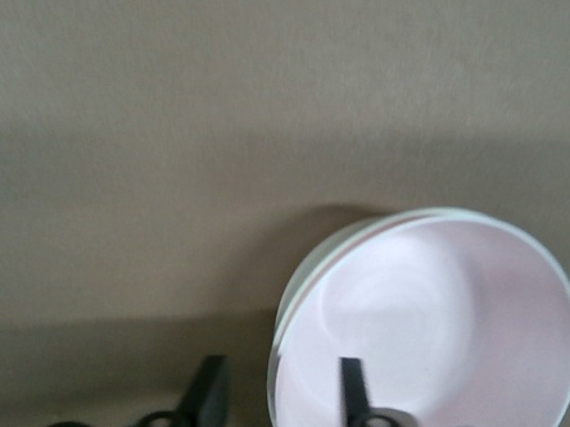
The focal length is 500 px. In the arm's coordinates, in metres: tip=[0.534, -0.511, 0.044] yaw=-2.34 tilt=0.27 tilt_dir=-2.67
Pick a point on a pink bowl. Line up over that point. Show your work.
Pink bowl: pixel (449, 327)
Spot straight below the gripper: (282, 404)
Gap right in the picture ~ 0.081 m
Gap up in the picture ~ 0.004 m
Picture right, in the arm's axes = (cos(yaw), sin(yaw)) = (cos(-2.34), sin(-2.34)) = (-0.696, -0.718)
Picture up, in the arm's axes = (-sin(yaw), cos(yaw)) = (0.718, -0.696)
Move = gap right * picture right + gap up * picture up = 0.081 * (-0.696, -0.718) + 0.004 * (0.718, -0.696) = (-0.054, -0.061) m
New position = tip + move = (0.534, -0.511) + (-0.054, -0.061) = (0.480, -0.572) m
Length of the move = sqrt((-0.054)**2 + (-0.061)**2) = 0.081 m
Lined up already (within 0.02 m)? 0.081 >= 0.02, so no
